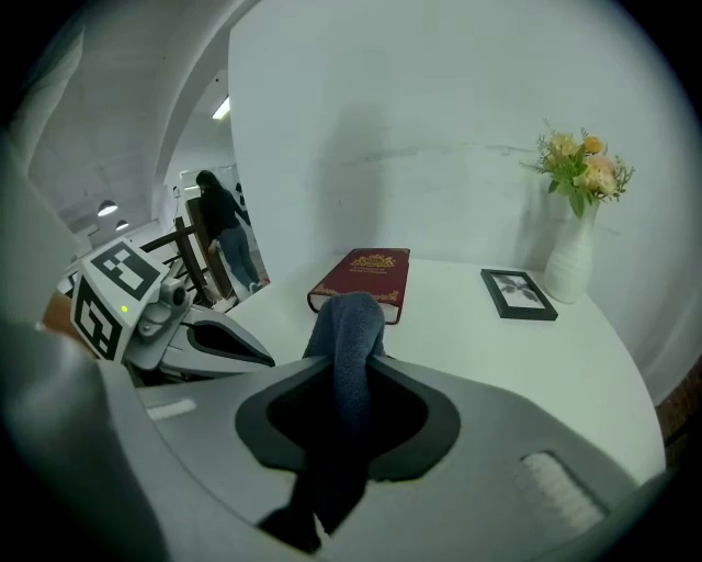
Need depth of the point at (485, 274) from the camera. Answer in centimetres. Answer: 30.0 cm
What's the distance to the point at (264, 132) from the camera position (centimetres)? Answer: 46.7 cm
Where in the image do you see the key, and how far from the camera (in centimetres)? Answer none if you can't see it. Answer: none
Could you work out the distance between the dark blue cloth at (351, 312) and the point at (423, 171) (centimetres)? Answer none if you can't see it. Answer: 40.0 cm
